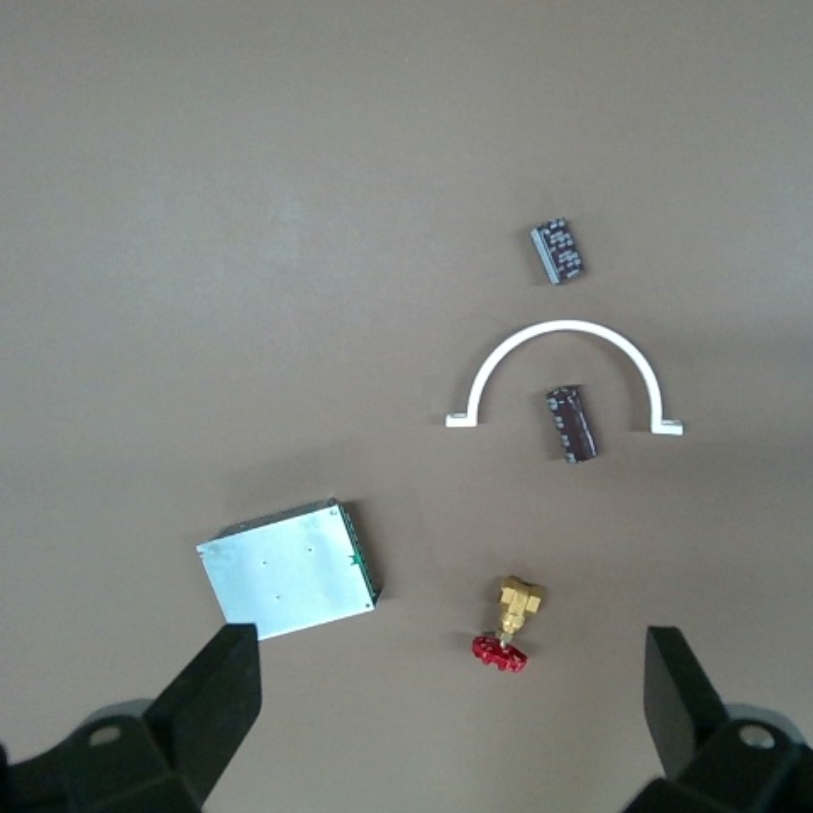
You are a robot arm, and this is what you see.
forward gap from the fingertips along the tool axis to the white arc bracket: 39 centimeters
